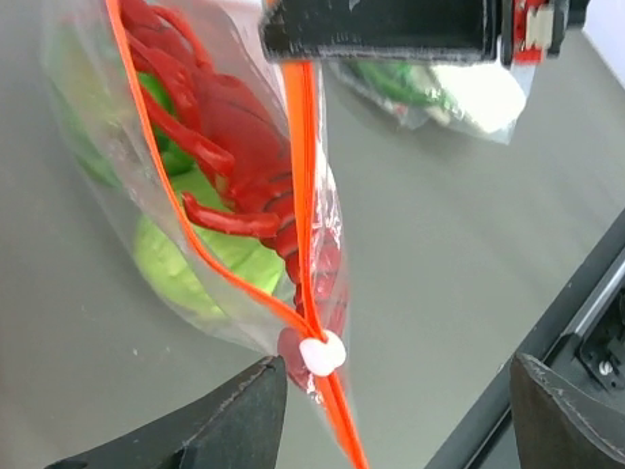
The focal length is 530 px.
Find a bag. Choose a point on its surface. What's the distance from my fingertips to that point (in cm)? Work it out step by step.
Where the fingertips would meet: at (396, 368), depth ≈ 14.9 cm
Bag: at (477, 101), depth ≈ 47.3 cm
Forward = object depth - fingertip depth = 47.3 - 14.9 = 32.4 cm
Right of the fingertips ≈ 7.5 cm
Down from the fingertips ≈ -19.7 cm
Distance = √(forward² + right² + down²) = √(32.4² + 7.5² + (-19.7)²) = 38.7 cm
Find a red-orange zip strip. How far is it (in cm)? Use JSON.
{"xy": [302, 109], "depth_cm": 19.0}
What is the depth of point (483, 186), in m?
0.549
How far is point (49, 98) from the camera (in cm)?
38.1
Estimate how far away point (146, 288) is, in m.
0.383
